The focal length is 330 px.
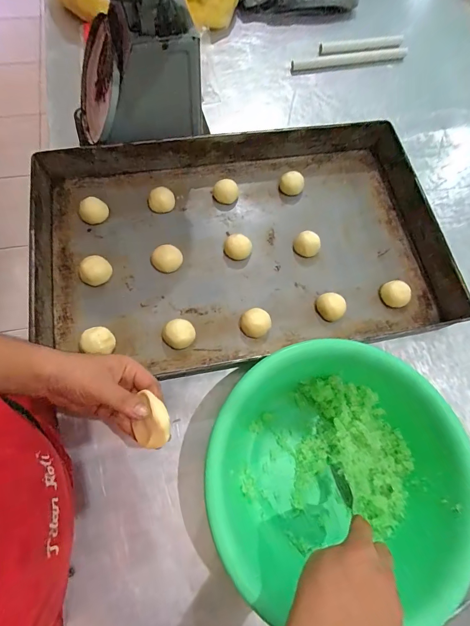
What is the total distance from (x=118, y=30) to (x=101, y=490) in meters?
0.658

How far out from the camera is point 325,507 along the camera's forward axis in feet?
1.482

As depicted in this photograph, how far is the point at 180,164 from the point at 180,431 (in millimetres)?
473

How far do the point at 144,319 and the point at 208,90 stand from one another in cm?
50.2

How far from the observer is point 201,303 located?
21.40 inches

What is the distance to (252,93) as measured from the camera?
71.1cm

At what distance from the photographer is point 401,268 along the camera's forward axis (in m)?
0.591

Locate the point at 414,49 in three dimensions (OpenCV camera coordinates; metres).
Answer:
(0.410, -0.601, 0.744)

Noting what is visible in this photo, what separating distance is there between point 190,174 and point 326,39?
18.74 inches

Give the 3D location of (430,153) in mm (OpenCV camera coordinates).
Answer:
(399, -327, 666)

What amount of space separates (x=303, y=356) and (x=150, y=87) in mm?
500

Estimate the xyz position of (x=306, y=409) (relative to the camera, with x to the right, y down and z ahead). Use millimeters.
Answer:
(108, 146, 493)

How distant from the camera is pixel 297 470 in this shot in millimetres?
464

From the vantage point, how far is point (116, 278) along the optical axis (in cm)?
55.0

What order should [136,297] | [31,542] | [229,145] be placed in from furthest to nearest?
[229,145] > [136,297] > [31,542]

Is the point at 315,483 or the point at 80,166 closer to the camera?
the point at 315,483

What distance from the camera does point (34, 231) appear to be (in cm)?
49.8

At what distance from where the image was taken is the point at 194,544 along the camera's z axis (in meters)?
0.435

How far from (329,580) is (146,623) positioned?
269 mm

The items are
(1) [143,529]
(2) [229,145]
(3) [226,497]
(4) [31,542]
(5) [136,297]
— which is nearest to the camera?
(4) [31,542]

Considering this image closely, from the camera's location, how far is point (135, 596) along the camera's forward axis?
16.18 inches

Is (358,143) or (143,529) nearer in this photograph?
(143,529)

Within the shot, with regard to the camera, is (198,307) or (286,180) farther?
(286,180)
